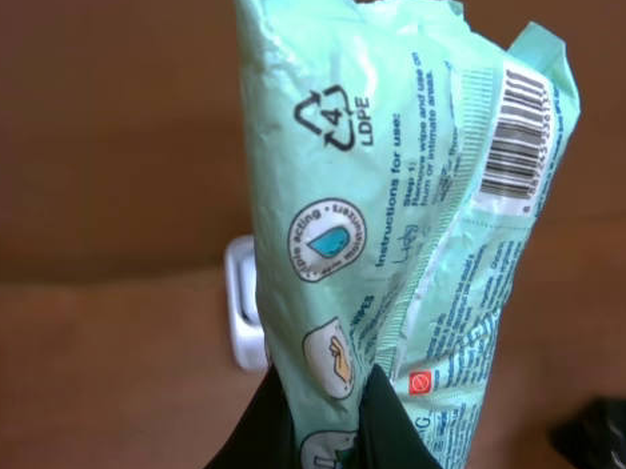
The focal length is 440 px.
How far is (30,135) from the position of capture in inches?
14.64

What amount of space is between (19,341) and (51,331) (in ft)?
0.11

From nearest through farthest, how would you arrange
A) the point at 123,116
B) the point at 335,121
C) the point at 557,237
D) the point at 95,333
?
the point at 335,121, the point at 123,116, the point at 95,333, the point at 557,237

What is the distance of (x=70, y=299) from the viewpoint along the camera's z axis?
1.737ft

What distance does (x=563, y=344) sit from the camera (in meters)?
0.53

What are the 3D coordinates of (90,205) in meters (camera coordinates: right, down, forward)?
(-0.231, -0.030, 0.453)

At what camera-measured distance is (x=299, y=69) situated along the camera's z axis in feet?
0.20

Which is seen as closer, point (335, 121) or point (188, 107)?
point (335, 121)

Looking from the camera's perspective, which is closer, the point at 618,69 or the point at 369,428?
the point at 369,428

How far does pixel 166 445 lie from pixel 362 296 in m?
0.45

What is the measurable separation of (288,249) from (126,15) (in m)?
0.30

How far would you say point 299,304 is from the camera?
0.229ft

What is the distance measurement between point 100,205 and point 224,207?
0.416 feet

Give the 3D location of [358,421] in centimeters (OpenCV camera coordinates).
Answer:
(0.7, 3.1, 7.1)

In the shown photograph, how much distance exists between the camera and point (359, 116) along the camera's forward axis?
65 mm

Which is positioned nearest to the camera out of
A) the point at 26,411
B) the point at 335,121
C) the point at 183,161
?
the point at 335,121

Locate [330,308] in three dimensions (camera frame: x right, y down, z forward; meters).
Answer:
(0.003, 0.012, 0.072)

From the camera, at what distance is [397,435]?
0.208ft

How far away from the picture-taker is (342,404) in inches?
2.84

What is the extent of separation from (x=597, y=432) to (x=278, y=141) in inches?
13.46

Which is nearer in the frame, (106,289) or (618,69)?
(618,69)

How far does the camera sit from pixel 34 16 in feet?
0.96

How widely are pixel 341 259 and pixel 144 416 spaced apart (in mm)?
466
